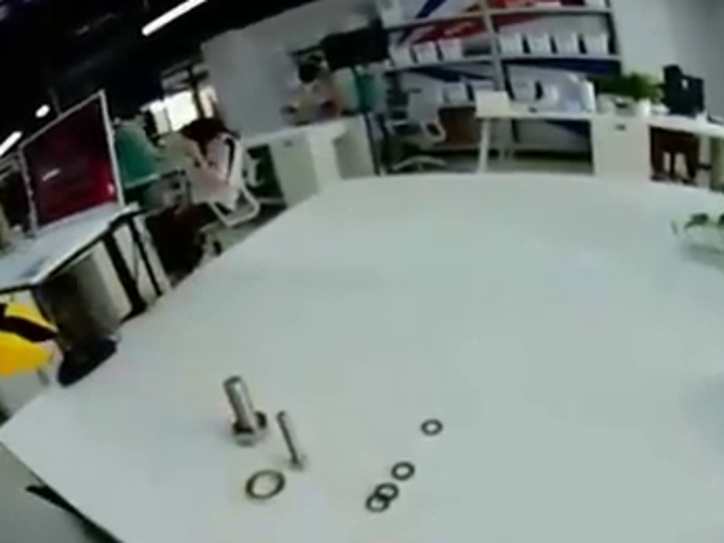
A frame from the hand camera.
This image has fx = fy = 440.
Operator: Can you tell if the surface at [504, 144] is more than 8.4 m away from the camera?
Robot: No
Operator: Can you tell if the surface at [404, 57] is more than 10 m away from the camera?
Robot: No
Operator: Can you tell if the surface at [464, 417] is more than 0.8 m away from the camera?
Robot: No
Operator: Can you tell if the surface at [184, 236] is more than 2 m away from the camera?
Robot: Yes
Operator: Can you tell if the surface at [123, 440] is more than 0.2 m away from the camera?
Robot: Yes
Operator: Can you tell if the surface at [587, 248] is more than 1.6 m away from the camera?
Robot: No
